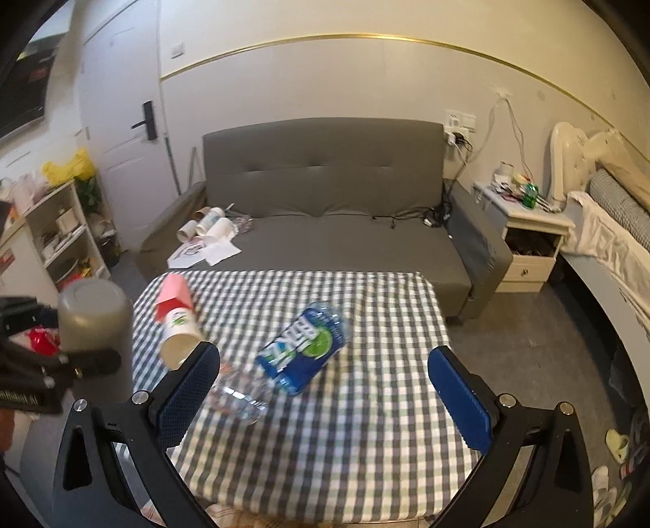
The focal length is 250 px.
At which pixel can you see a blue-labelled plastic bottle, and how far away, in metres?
[300, 349], 0.257 metres

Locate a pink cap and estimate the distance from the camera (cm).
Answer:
(175,292), 34.8 cm

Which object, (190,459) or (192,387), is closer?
(192,387)

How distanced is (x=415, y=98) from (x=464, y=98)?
0.251 meters

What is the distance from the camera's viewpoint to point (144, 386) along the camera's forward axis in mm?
268

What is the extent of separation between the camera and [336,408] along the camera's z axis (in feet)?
0.850

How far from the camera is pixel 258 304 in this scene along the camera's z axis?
0.401m

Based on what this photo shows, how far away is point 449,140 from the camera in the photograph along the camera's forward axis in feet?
2.966

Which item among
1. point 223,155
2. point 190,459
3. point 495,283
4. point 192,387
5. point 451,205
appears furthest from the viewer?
point 223,155

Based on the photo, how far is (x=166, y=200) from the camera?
131.9 cm

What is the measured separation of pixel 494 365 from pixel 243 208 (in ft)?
4.268

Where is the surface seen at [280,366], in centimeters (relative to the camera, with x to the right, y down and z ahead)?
(-4.5, 9.5, 23.9)

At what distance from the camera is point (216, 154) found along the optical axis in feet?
3.410

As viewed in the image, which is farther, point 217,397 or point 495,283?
point 495,283

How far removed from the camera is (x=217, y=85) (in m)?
0.897

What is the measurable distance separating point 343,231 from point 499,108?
102.9 centimetres

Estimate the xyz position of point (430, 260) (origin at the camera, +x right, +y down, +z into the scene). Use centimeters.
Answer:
(36.0, -4.1, 81.1)

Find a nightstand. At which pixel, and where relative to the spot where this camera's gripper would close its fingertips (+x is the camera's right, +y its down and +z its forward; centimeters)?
(528, 235), offset (115.7, -24.8, 94.3)

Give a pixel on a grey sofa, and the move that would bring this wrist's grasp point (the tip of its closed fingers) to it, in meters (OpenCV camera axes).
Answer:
(325,195), offset (-0.001, -0.380, 0.945)

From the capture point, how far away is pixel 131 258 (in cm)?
153.9

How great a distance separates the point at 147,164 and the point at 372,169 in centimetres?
134.4
